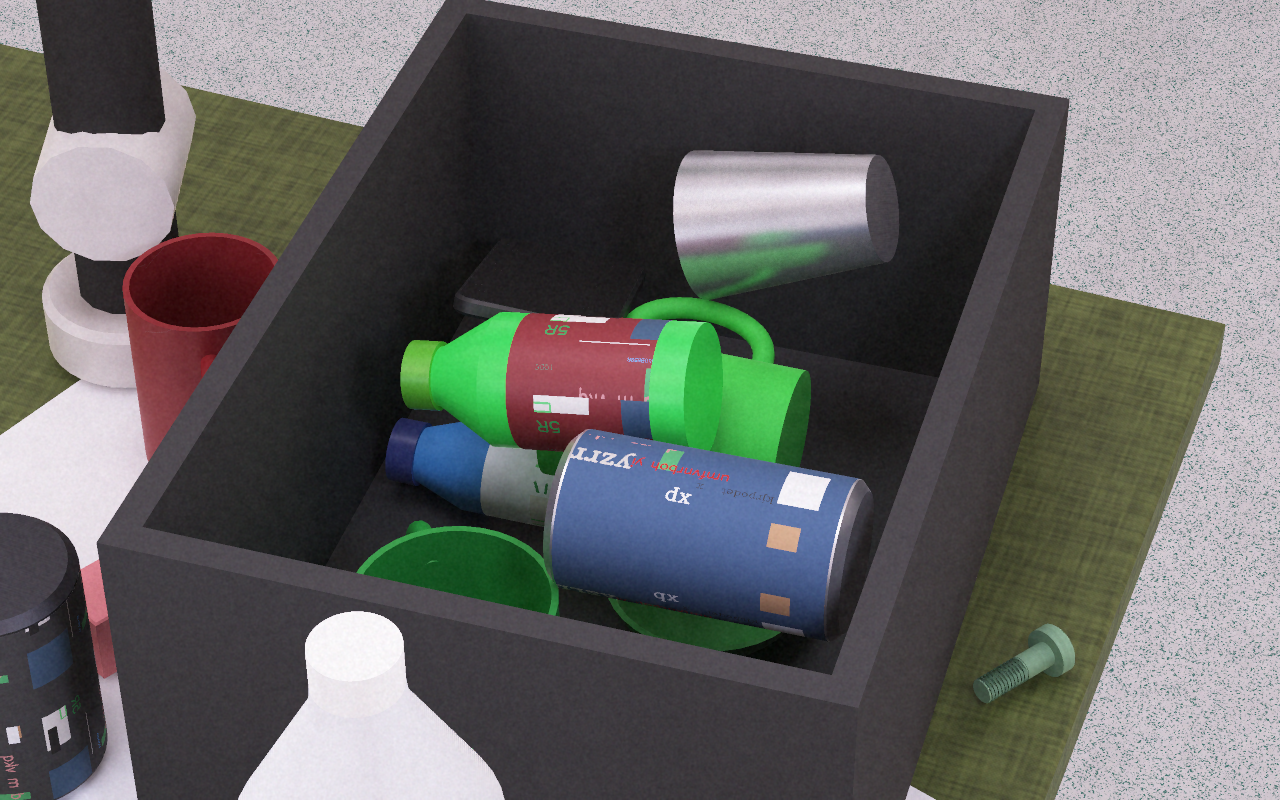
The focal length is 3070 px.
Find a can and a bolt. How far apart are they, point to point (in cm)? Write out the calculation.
Can: pixel (709, 534), depth ≈ 120.3 cm
Bolt: pixel (1029, 663), depth ≈ 134.0 cm
Gap across the image ≈ 15.6 cm
Depth gap = 134.0 - 120.3 = 13.7 cm
Distance = √(gap across the image² + depth gap²) = √(15.6² + 13.7²) = 20.8 cm
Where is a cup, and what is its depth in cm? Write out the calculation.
Position in the image: (780, 217)
Edge pixels: (674, 225), (898, 225)
Size in the image = 898 - 674 = 224 px
True size ≈ 10.1 cm
Distance = focal length · true size / size in the image = 3070 · 10.1 / 224 = 138.4 cm
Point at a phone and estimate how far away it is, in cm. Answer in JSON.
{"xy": [548, 283], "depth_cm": 140.0}
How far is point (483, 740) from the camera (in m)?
1.180
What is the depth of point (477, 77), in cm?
147.4
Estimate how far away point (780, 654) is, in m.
1.362
